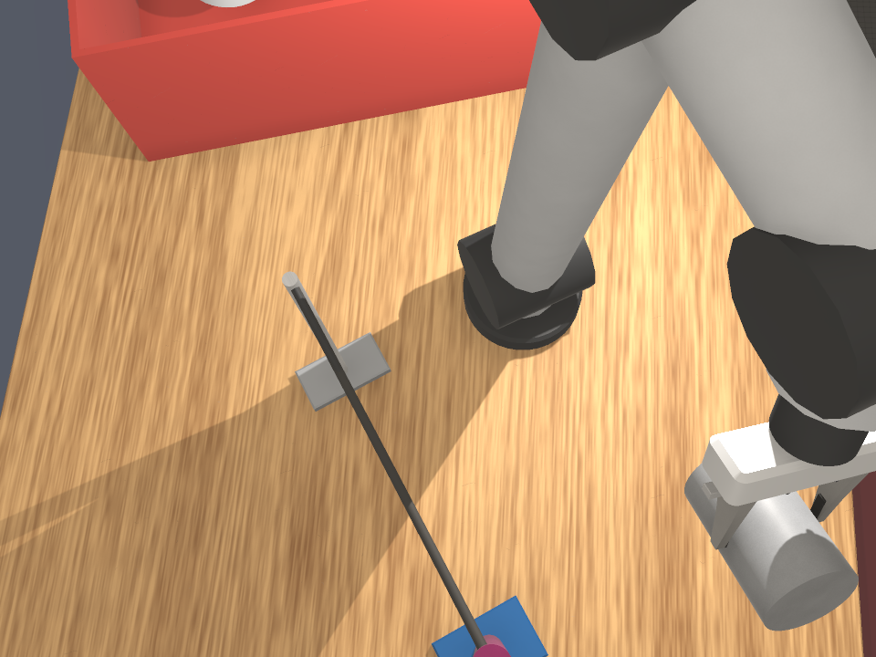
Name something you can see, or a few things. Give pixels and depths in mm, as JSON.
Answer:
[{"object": "mug", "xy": [780, 557], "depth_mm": 550}]

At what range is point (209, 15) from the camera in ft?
3.878

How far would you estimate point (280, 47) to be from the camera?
3.155 ft

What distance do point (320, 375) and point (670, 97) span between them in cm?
55.5

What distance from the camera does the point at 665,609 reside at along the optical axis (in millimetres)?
928

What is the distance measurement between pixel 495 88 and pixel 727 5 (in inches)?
30.77

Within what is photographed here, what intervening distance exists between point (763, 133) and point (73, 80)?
1617 millimetres

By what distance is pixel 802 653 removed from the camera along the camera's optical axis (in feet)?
2.980

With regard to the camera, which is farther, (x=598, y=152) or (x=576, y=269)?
(x=576, y=269)

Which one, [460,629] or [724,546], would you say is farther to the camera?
[460,629]

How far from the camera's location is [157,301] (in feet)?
3.487

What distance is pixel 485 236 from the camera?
0.916 meters

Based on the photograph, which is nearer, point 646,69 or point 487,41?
point 646,69

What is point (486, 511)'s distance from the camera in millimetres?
968

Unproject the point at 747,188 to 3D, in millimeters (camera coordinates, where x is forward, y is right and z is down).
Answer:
(407, 142, -64)

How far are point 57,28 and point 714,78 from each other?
5.140ft

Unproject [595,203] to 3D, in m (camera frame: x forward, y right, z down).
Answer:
(0.657, 0.116, -0.093)

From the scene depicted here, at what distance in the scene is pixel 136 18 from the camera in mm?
1169
